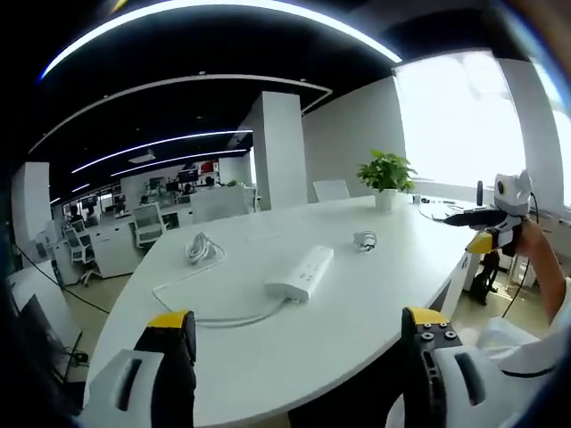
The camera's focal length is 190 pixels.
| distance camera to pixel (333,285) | 366mm |
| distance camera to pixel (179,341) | 64mm |
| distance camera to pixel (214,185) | 4626mm |
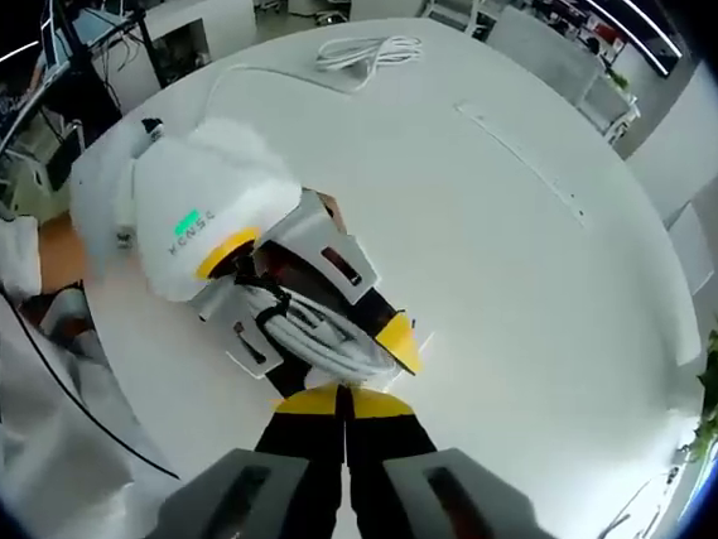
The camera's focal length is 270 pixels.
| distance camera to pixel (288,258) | 144mm |
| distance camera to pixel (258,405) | 183mm |
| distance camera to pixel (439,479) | 49mm |
